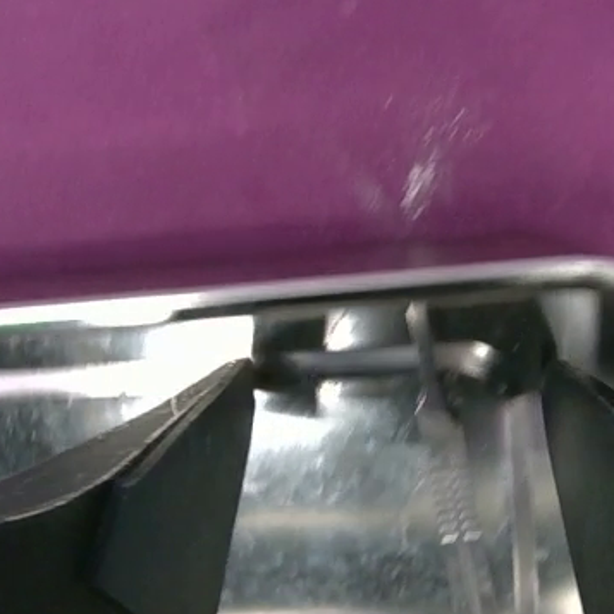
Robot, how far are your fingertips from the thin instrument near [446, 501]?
~1.4 inches
